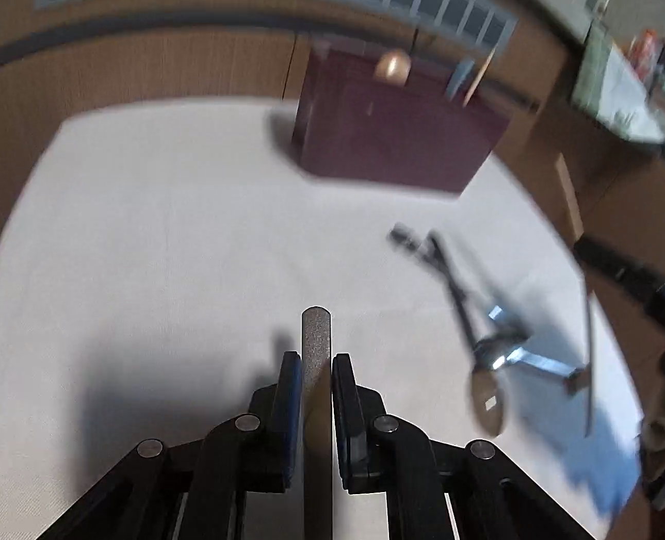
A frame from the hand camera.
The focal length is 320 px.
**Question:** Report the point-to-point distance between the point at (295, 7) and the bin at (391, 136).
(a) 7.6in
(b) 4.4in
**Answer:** a

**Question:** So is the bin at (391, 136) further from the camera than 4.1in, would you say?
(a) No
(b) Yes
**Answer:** b

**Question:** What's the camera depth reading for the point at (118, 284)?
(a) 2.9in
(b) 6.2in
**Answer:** b

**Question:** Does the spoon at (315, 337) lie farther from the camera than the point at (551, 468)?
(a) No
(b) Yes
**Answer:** a

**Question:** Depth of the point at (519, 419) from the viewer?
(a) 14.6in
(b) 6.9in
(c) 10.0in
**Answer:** b

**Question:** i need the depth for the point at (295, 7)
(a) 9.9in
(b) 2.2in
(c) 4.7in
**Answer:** a

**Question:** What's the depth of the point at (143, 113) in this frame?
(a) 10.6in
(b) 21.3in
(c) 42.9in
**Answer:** a

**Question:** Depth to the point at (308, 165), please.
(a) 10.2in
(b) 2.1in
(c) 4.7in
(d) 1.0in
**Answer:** a

